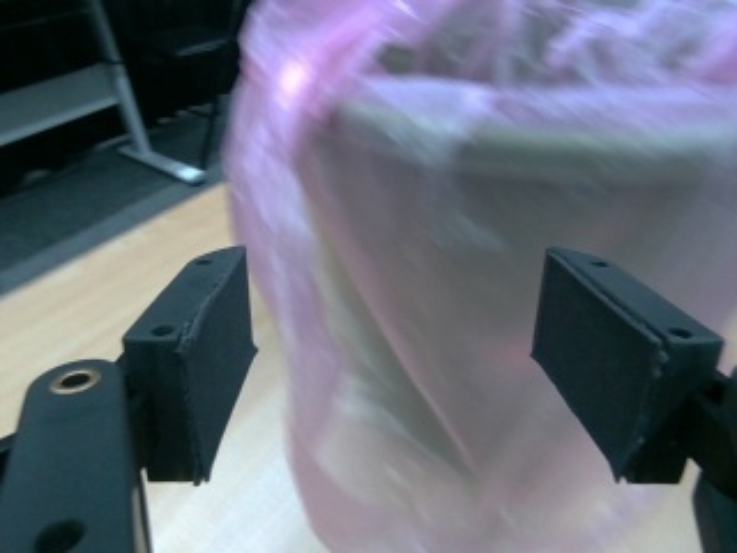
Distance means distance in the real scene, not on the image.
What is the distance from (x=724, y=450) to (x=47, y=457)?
0.277ft

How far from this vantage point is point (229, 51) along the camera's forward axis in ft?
6.027

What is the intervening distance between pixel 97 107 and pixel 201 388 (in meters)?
2.097

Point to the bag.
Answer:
(512, 231)

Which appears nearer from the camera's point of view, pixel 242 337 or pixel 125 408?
pixel 125 408

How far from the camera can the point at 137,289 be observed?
0.393 m

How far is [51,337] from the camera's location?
355mm

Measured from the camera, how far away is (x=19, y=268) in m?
1.473

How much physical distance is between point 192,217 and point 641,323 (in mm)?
455

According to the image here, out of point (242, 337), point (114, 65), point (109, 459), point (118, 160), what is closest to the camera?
point (109, 459)

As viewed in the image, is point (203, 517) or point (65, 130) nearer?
point (203, 517)

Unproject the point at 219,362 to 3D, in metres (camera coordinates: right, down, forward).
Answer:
(-0.026, 0.015, 0.086)

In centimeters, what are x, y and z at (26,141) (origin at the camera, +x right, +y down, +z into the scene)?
(-128.9, -50.8, 183.3)

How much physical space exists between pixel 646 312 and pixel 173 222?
458 mm

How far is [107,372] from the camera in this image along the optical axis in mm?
70

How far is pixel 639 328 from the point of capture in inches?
3.01

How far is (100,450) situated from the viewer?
56mm

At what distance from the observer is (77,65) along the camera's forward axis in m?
1.778
